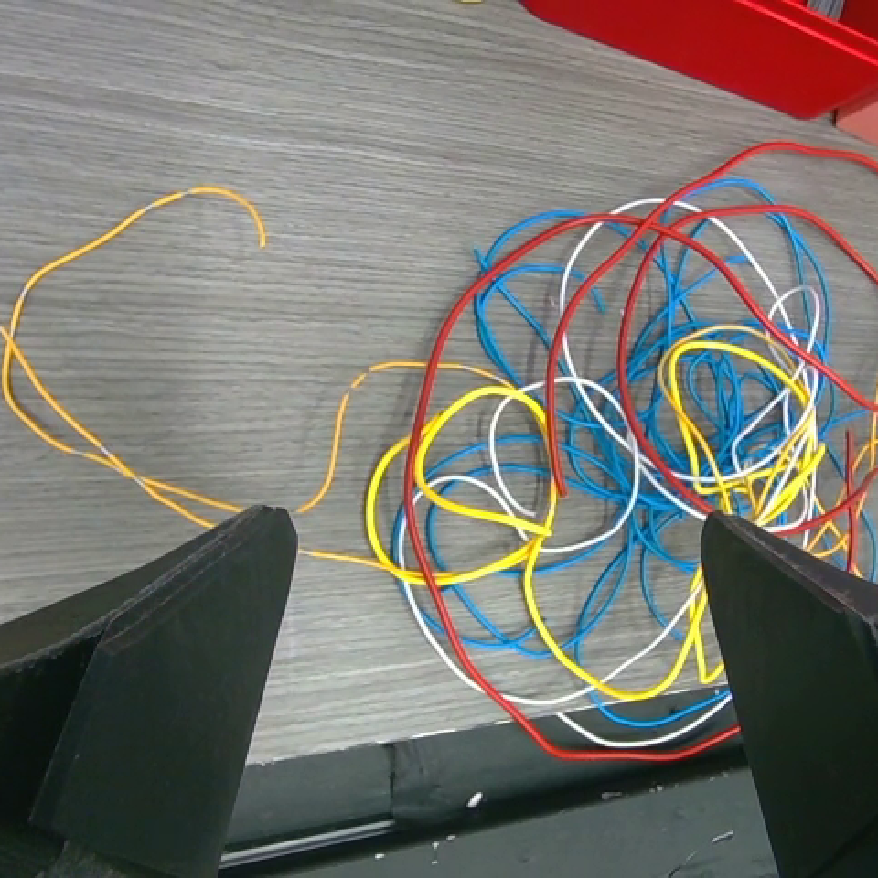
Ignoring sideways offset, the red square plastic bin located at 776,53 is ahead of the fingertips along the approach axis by 23.6 cm.
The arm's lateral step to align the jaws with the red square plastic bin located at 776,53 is 11.7 cm right.
